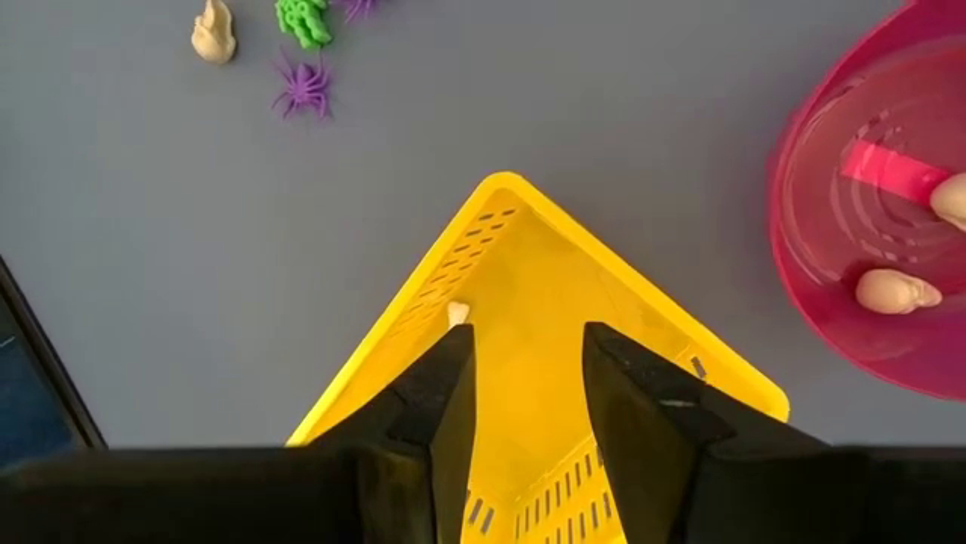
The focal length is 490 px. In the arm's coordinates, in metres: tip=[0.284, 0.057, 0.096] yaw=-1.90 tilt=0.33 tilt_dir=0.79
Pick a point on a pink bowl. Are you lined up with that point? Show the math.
Pink bowl: at (873, 141)
Spot straight below the gripper: (577, 265)
Error right in the image ≈ 0.096 m
Error up in the image ≈ 0.049 m
Image right, in the arm's axes = (cos(yaw), sin(yaw)) = (cos(-1.90), sin(-1.90)) = (-0.323, -0.946)
Image up, in the arm's axes = (-sin(yaw), cos(yaw)) = (0.946, -0.323)
Move = error right × image right + error up × image up = 0.096 × (-0.323, -0.946) + 0.049 × (0.946, -0.323) = (0.015, -0.107) m
Target = tip + move = (0.284, 0.057) + (0.015, -0.107) = (0.299, -0.050) m
Length of the move = √(0.015² + (-0.107)²) = 0.108 m
Lined up (within 0.02 m)? 0.108 ≥ 0.02, so no
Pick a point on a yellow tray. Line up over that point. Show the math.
Yellow tray: at (515, 262)
Spot straight below the gripper: (577, 265)
Error right in the image ≈ -0.026 m
Error up in the image ≈ 0.001 m
Image right, in the arm's axes = (cos(yaw), sin(yaw)) = (cos(-1.90), sin(-1.90)) = (-0.323, -0.946)
Image up, in the arm's axes = (-sin(yaw), cos(yaw)) = (0.946, -0.323)
Move = error right × image right + error up × image up = -0.026 × (-0.323, -0.946) + 0.001 × (0.946, -0.323) = (0.009, 0.024) m
Target = tip + move = (0.284, 0.057) + (0.009, 0.024) = (0.293, 0.081) m
Length of the move = √(0.009² + 0.024²) = 0.026 m
Lined up before moving (within 0.02 m)? 0.026 ≥ 0.02, so no
